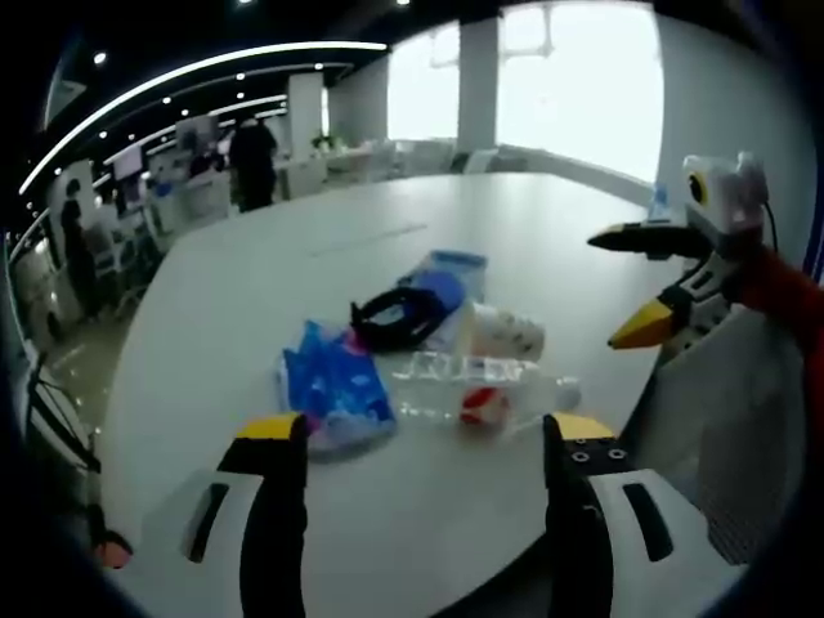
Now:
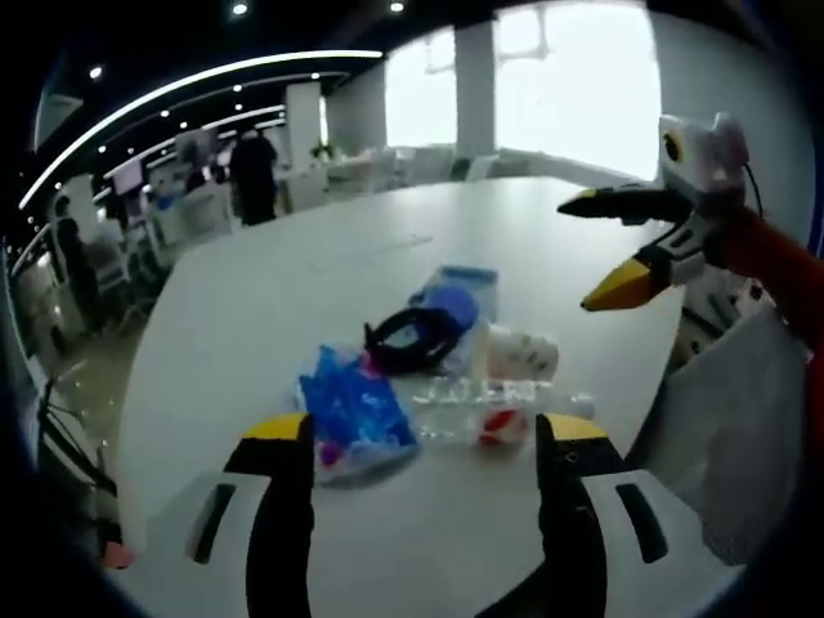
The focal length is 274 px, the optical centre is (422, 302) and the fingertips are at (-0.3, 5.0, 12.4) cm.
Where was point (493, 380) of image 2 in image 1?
[475, 357]
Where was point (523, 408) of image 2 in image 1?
[506, 387]
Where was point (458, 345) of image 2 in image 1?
[443, 325]
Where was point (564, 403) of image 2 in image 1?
[550, 386]
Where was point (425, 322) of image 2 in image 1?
[412, 302]
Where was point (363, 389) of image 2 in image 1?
[348, 367]
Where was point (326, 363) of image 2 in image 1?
[311, 339]
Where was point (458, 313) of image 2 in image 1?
[445, 295]
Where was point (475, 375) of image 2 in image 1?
[457, 352]
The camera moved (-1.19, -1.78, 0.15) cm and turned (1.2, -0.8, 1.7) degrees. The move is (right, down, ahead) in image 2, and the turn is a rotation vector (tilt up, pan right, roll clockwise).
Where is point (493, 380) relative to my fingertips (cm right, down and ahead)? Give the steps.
Match in image 1: (475, 357)
Lens distortion: too large to triangulate
Estimated depth ≈ 23.4 cm
Right of the camera ≈ 6.4 cm
Down from the camera ≈ 7.0 cm
From the fingertips = (right, down, depth) - fingertips = (6.4, 7.0, 23.4) - (-0.3, 5.0, 12.4) = (6.7, 2.0, 11.0) cm
Between the fingers? no
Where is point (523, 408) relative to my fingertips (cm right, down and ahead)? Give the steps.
Match in image 1: (506, 387)
Lens distortion: too large to triangulate
Estimated depth ≈ 20.6 cm
Right of the camera ≈ 8.4 cm
Down from the camera ≈ 8.9 cm
From the fingertips = (right, down, depth) - fingertips = (8.4, 8.9, 20.6) - (-0.3, 5.0, 12.4) = (8.7, 3.9, 8.2) cm
Between the fingers? no
